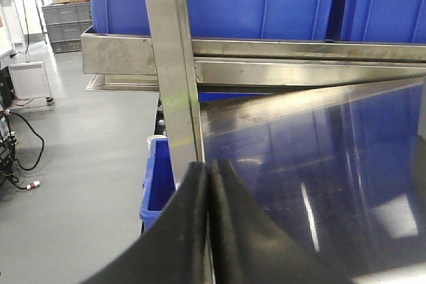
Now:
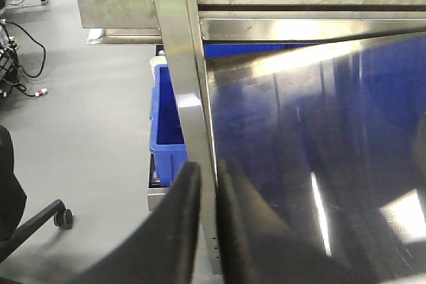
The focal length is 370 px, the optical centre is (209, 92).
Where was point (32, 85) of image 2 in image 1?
[25, 178]
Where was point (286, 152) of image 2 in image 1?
[278, 165]
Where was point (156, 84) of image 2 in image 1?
[151, 155]
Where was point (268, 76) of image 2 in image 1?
[260, 112]
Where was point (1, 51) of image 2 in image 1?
[1, 141]
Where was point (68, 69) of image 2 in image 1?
[64, 162]
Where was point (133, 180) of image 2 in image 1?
hidden
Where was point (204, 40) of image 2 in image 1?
[198, 84]
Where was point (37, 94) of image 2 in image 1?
[28, 186]
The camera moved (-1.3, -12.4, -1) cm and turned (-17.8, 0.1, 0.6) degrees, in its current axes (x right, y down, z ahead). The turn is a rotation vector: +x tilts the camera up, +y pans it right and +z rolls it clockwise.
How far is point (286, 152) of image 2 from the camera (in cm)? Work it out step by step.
Same point in image 1: (278, 165)
Lens distortion: small
Without the rotation = (278, 165) rotated by (17.8, -0.1, -0.6) degrees = (277, 48)
Shift in y = 48 - 152 = -104 px
Pixels from centre = 48 - 92 = -44 px
Depth = (focal length × move down - pixels from centre × move ahead) / shift = (370 × (-12.4) - (-44) × (-1)) / (-104) = (-4588 - 44) / (-104) = -4632 / (-104) = 44.5 cm
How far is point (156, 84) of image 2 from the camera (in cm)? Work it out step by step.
Same point in image 1: (151, 155)
Lens distortion: small
Without the rotation = (151, 155) rotated by (17.8, -0.1, -0.6) degrees = (151, 40)
Shift in y = 40 - 84 = -44 px
Pixels from centre = 40 - 92 = -52 px
Depth = (focal length × move down - pixels from centre × move ahead) / shift = (370 × (-12.4) - (-52) × (-1)) / (-44) = (-4588 - 52) / (-44) = -4640 / (-44) = 105.5 cm
